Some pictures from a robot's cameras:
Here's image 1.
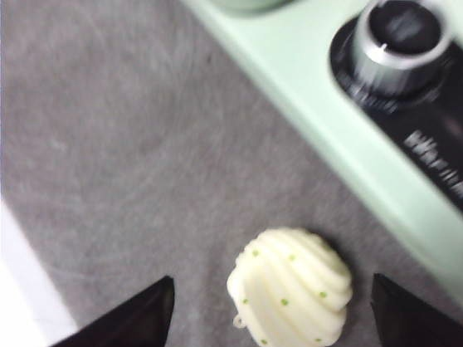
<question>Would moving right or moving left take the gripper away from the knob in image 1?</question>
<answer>Left.</answer>
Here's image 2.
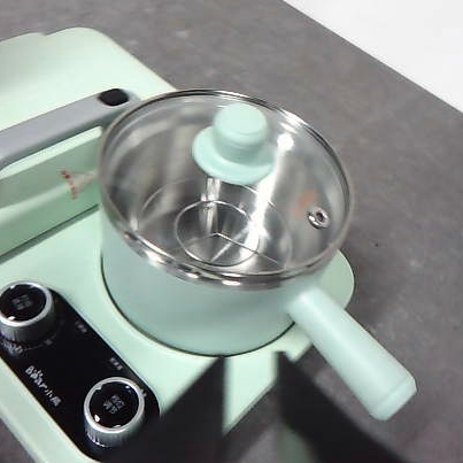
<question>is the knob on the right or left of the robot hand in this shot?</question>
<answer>Left.</answer>
